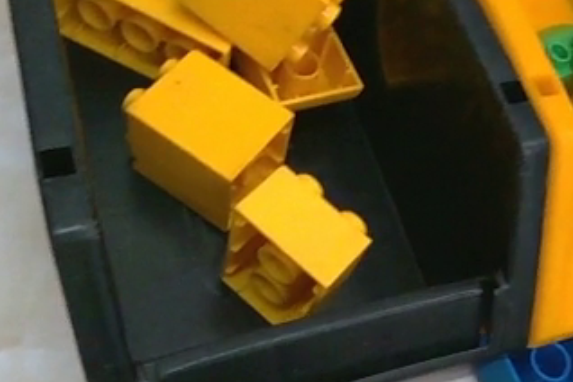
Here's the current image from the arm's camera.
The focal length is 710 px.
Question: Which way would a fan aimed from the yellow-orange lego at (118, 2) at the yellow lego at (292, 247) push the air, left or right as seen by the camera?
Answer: Right.

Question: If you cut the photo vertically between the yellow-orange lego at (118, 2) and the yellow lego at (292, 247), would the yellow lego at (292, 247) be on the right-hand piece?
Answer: Yes.

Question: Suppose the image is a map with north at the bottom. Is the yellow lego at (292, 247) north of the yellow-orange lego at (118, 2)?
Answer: Yes.

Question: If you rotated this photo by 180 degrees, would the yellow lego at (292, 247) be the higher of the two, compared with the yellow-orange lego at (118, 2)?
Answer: Yes.

